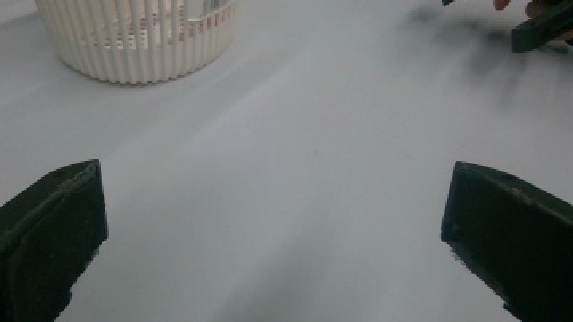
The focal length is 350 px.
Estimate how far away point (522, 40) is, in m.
0.256
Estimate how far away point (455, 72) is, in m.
0.302
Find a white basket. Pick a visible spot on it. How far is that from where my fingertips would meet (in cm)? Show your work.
Where the fingertips would meet: at (272, 172), depth ≈ 11.4 cm
White basket: at (117, 7), depth ≈ 19.9 cm
Ahead = object depth − fingertip depth = 19.9 − 11.4 = 8.5 cm
Right of the fingertips ≈ -8.2 cm
Down from the fingertips ≈ -9.0 cm
Straight-line distance = √(ahead² + right² + down²) = √(8.5² + (-8.2)² + (-9.0)²) = 14.8 cm
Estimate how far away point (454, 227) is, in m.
0.085
